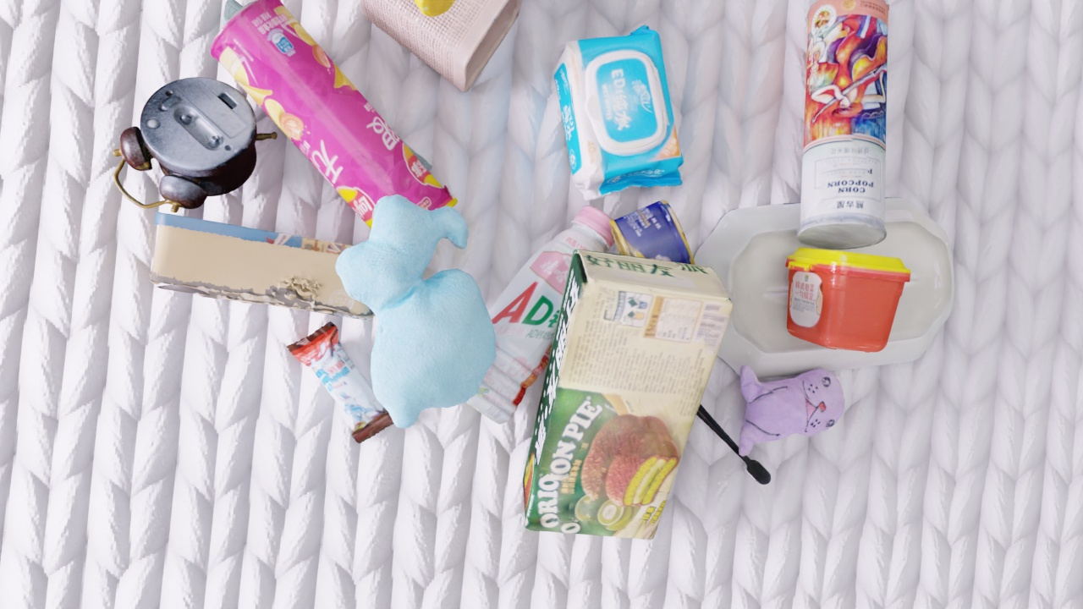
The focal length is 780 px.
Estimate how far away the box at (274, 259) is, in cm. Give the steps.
Edges: (151, 272), (371, 312)
Real span ≈ 17.7 cm
Span in pixels = √((371 - 151)² + (312 - 272)²) = 224 px
Depth = focal length · real span / span in pixels = 780 · 17.7 / 224 = 61.6 cm
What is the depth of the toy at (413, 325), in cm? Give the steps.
Edges: (385, 196), (449, 407)
Real span ≈ 16.7 cm
Span in pixels = √((449 - 385)² + (407 - 196)²) = 220 px
Depth = focal length · real span / span in pixels = 780 · 16.7 / 220 = 59.2 cm
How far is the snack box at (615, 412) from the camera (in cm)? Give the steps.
Edges: (653, 259), (589, 535)
Real span ≈ 22.6 cm
Span in pixels = √((653 - 589)² + (535 - 259)²) = 283 px
Depth = focal length · real span / span in pixels = 780 · 22.6 / 283 = 62.3 cm
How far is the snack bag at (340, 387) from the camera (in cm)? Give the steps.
Edges: (308, 335), (370, 438)
Real span ≈ 10.2 cm
Span in pixels = √((370 - 308)² + (438 - 335)²) = 120 px
Depth = focal length · real span / span in pixels = 780 · 10.2 / 120 = 66.3 cm
